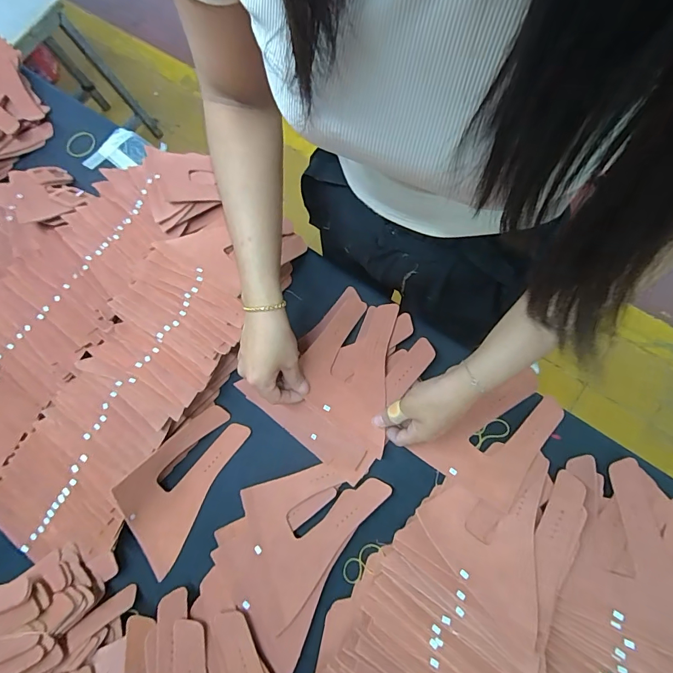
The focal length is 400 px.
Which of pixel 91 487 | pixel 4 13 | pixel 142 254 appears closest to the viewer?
pixel 91 487

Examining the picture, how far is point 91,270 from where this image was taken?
0.539m

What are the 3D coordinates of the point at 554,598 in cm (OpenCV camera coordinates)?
(20.2, 24.4, 37.2)

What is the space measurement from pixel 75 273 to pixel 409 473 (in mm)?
507

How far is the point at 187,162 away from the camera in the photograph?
0.603 m

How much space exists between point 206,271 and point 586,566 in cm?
53.0

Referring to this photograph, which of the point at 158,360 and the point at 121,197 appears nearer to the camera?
the point at 158,360

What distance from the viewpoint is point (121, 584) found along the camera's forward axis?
45.6 cm

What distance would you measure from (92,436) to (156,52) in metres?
1.886

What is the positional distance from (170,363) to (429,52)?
0.419 meters

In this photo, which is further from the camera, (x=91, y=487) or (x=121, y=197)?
(x=121, y=197)

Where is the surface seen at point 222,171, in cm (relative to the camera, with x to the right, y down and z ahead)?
(-11.5, -16.5, 39.9)

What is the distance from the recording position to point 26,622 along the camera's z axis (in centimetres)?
40.2

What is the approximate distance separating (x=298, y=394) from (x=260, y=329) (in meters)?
0.104

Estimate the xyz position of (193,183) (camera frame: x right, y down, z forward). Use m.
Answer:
(-0.211, -0.226, 0.588)

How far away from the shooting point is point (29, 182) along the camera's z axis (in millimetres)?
600

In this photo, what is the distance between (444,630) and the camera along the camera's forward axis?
0.374 m

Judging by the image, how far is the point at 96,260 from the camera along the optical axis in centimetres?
54.1

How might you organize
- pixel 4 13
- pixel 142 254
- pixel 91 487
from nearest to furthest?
1. pixel 91 487
2. pixel 142 254
3. pixel 4 13

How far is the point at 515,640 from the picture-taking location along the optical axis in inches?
13.78

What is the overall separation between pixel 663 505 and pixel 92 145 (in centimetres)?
94.0

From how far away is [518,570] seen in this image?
384mm

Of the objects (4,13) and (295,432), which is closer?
(295,432)
